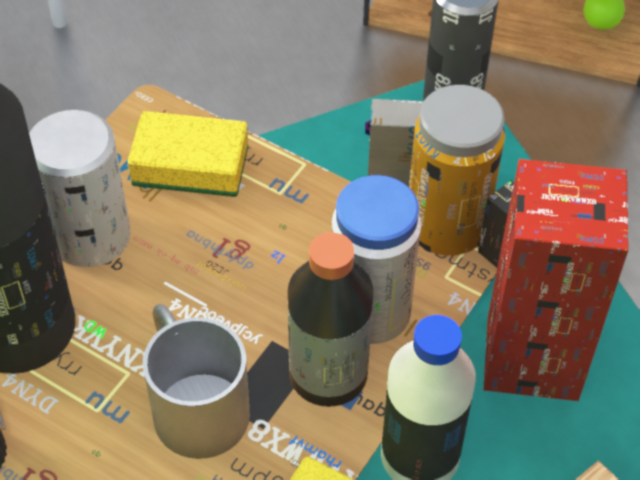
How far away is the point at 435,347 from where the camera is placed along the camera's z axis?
83.0cm

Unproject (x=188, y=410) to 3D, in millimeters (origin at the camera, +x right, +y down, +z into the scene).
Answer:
(-90, 117, 903)

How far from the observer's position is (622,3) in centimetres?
244.6

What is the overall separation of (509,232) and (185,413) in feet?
0.835

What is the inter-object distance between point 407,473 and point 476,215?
217mm

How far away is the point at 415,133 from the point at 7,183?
0.313 meters

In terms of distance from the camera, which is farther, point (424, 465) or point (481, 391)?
point (481, 391)

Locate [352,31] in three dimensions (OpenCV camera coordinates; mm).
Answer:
(62, -395, 2497)

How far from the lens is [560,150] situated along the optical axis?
2323mm

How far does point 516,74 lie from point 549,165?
158.8 cm

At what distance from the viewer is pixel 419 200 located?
3.377ft

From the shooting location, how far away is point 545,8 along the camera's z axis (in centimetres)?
251.8

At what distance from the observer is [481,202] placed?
1.019 metres

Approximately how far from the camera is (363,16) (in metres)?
2.491

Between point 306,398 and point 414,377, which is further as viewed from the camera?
point 306,398

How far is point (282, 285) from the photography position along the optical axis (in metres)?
1.053

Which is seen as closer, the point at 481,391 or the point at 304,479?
the point at 304,479

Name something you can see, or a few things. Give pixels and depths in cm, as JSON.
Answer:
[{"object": "can", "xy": [82, 186], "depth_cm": 97.7}, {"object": "sponge", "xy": [188, 154], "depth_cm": 109.2}]
